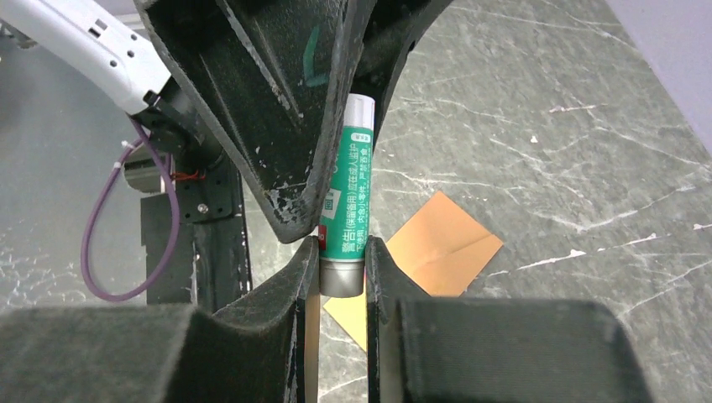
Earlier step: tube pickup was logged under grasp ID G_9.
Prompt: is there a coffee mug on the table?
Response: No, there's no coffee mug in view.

Prompt: Quick one: the spot at (579, 166) nearer the lens than the spot at (107, 251)?
Response: No.

Prompt: Can you tell how far the green glue stick at (354, 176) is from the camera? In m, please. Round it. Number only.
Response: 0.13

Prompt: which one is more distant the spot at (132, 71) or the point at (346, 317)
Response: point at (346, 317)

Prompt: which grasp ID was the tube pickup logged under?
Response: It was logged under grasp ID G_9.

Prompt: How much farther from the camera is the spot at (96, 248) than the spot at (306, 169)? In m, please. Round it. Number only.
Response: 0.33

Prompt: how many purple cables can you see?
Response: There's one purple cable.

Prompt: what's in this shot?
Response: Black gripper jaws around a green and white tube with Chinese text, above a grey marbled surface with some orange and yellow paper on it, and part of another arm with a purple cable at the left.

